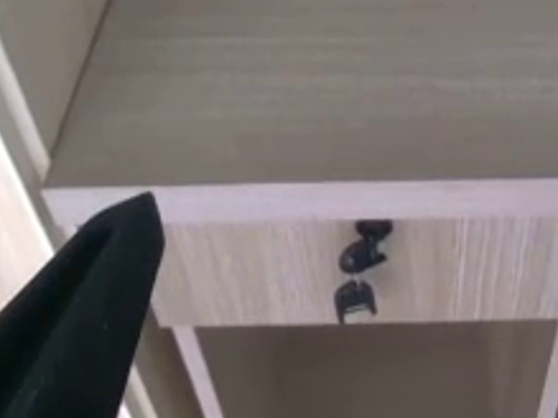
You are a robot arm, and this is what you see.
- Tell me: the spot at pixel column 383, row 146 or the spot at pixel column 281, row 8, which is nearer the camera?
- the spot at pixel column 383, row 146
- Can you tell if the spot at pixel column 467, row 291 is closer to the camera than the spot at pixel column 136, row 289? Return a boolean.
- false
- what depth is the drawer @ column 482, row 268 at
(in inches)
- roughly 20.0 in
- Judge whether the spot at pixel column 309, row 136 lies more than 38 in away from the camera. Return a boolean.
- false
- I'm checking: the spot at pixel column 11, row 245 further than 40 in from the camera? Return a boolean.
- false
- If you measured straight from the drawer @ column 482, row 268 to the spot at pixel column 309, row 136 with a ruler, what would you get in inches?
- roughly 5.4 in
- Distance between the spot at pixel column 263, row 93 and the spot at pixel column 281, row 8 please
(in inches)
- roughly 3.4 in
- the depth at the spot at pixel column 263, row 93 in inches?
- roughly 20.0 in
